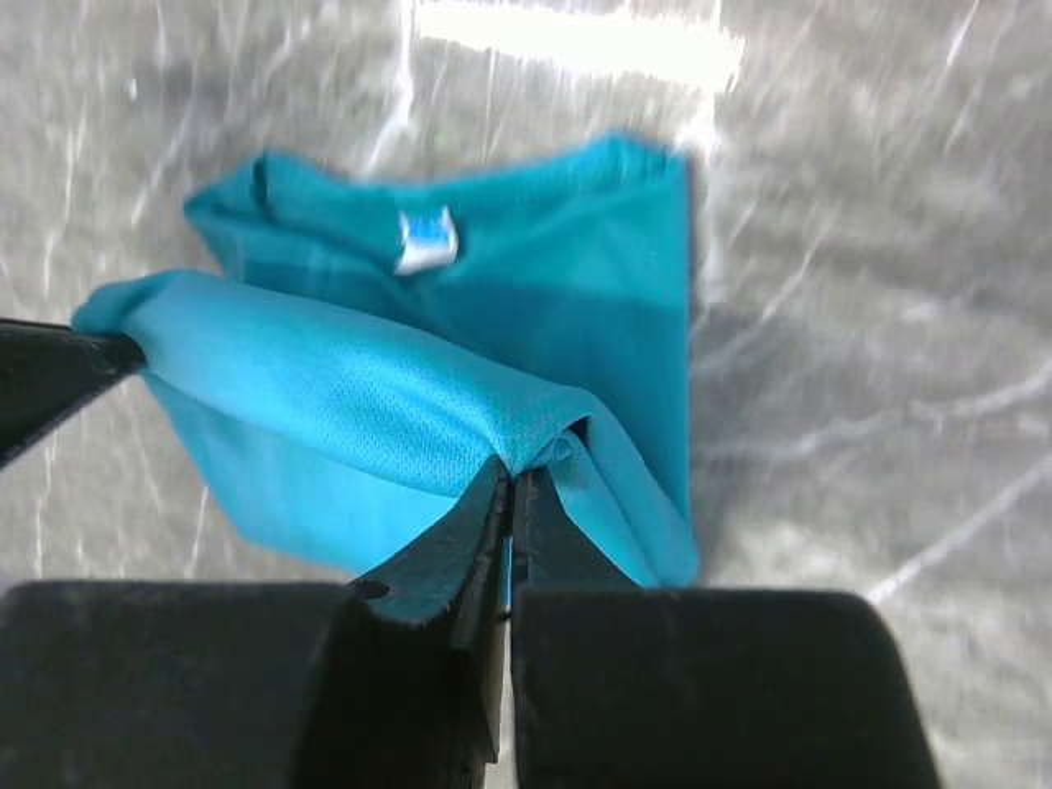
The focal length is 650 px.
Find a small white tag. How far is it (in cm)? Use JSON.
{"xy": [429, 242], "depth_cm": 25.2}
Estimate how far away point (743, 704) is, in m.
0.030
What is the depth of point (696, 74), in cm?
19.8
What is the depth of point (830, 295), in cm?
20.7
